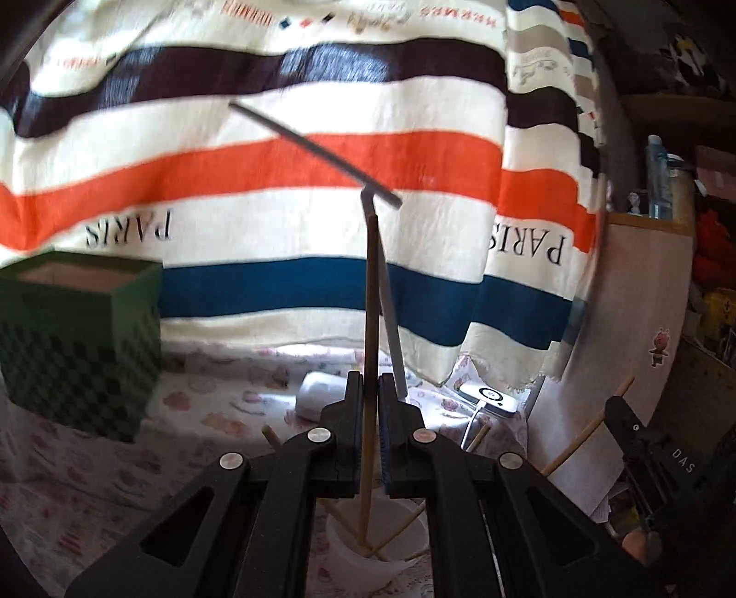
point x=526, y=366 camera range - 29 cm
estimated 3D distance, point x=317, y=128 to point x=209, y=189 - 14 cm
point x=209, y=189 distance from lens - 27 cm
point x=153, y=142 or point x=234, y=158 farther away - point x=234, y=158
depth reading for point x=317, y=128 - 26 cm
